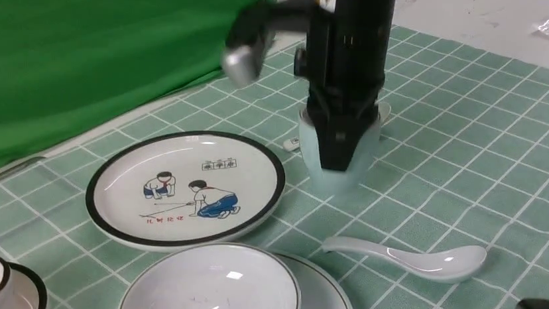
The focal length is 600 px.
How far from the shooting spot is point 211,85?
2.698ft

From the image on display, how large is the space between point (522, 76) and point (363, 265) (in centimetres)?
45.0

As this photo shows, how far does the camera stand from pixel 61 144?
2.326ft

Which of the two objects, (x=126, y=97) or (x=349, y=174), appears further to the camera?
(x=126, y=97)

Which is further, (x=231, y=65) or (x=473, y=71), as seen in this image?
(x=473, y=71)

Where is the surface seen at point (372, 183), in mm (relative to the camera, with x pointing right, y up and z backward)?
(104, -30, -623)

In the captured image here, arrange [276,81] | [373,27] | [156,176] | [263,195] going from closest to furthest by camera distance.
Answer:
[373,27]
[263,195]
[156,176]
[276,81]

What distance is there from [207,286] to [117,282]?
0.296 ft

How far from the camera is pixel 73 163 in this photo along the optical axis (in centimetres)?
67.6

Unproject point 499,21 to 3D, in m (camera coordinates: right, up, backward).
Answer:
(0.373, 0.221, -0.983)

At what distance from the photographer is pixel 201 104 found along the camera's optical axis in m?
0.781

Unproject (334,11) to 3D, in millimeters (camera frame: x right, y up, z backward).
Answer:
(41, 96, -408)

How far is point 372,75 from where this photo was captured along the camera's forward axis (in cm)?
43.5

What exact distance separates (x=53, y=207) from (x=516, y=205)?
45.8 centimetres

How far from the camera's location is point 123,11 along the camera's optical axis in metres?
0.732

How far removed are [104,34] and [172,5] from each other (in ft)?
0.335

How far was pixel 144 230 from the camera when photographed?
565 mm

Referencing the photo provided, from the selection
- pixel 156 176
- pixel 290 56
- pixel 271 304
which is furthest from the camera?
pixel 290 56

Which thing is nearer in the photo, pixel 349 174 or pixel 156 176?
pixel 349 174

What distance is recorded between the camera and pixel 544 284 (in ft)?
1.601

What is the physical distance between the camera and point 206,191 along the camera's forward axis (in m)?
0.611

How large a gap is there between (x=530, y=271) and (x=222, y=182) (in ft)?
1.022

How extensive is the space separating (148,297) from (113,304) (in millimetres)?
64
